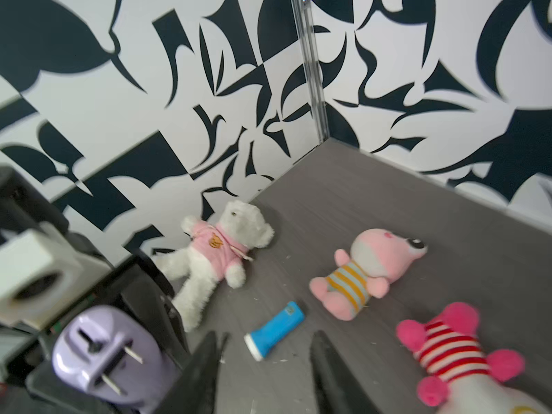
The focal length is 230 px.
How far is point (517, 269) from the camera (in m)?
0.399
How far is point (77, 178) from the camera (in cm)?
52.8
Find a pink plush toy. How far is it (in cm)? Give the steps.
Location: (384, 253)
Edges: (326, 308), (396, 236)
Size in pixels = sqrt((396 - 326)**2 + (308 - 236)**2) = 100 px
Actual size ~ 17.3 cm
Distance = focal length * actual size / size in pixels = 230 * 17.3 / 100 = 39.8 cm
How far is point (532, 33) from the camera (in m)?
0.327
